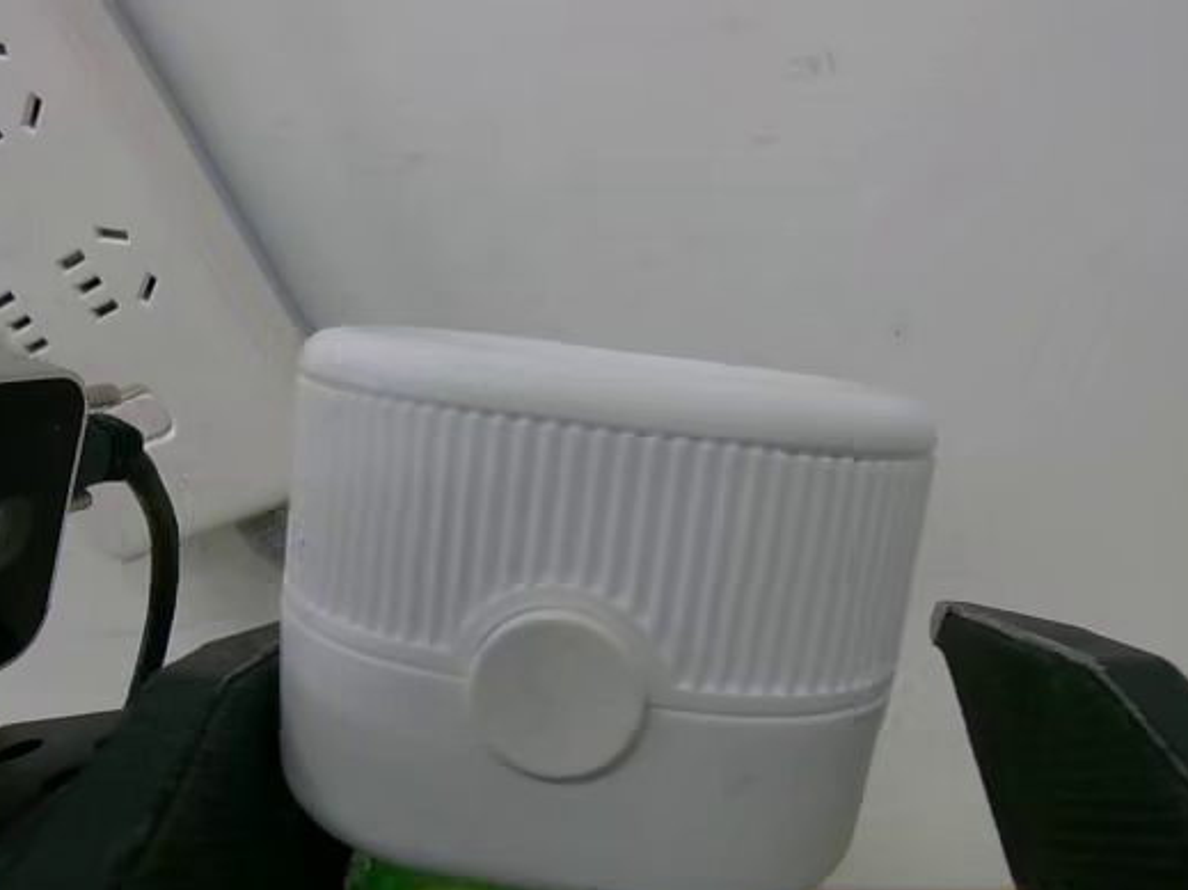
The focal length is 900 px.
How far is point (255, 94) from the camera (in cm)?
22.4
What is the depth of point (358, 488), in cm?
6.9
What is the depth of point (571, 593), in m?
0.066
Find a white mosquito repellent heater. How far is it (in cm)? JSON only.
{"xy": [594, 605], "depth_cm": 6.7}
